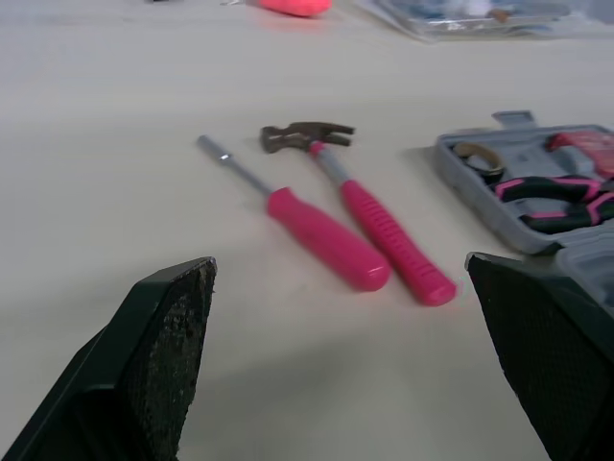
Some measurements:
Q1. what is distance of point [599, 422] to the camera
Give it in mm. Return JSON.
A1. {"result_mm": 59}

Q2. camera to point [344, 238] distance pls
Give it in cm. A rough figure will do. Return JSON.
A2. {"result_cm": 19}

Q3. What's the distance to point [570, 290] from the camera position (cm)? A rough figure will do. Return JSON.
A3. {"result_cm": 7}

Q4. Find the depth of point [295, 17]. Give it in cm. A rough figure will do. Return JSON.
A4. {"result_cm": 49}

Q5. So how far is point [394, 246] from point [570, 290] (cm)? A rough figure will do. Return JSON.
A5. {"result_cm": 13}

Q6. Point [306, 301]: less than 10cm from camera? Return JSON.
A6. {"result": false}

